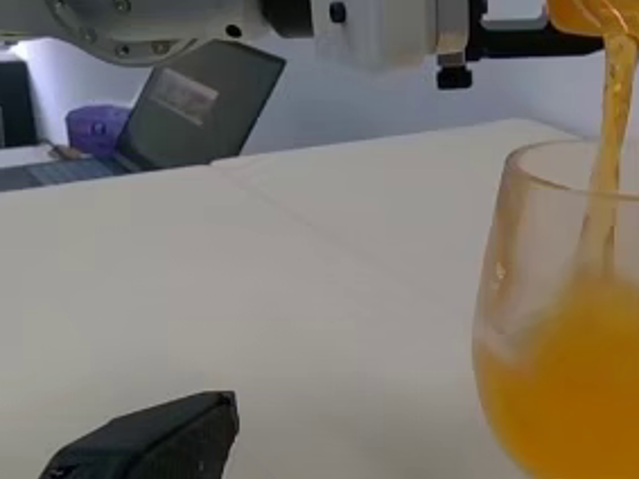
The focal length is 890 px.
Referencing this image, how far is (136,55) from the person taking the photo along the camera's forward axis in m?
0.30

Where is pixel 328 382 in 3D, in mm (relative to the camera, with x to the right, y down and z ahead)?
(5, 71, 443)

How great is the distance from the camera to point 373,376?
44.7 centimetres

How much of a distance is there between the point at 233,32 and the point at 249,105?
76.9 cm

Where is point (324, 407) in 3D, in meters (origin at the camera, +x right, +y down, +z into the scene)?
(0.003, 0.079, 0.419)

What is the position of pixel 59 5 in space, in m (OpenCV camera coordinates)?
(-0.075, -0.068, 0.287)

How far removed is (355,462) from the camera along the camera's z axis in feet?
1.24

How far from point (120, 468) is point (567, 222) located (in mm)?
150

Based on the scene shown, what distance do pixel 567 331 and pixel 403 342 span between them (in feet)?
0.92

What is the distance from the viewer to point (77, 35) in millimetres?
293

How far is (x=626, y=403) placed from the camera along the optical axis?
0.20 metres

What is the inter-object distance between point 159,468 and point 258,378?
0.37 metres

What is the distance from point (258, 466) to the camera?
0.38 meters

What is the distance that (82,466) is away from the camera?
0.08m

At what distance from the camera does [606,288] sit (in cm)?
20.0

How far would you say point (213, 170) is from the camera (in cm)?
78.5

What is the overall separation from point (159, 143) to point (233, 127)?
6.15 inches

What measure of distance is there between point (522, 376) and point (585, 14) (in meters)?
0.09
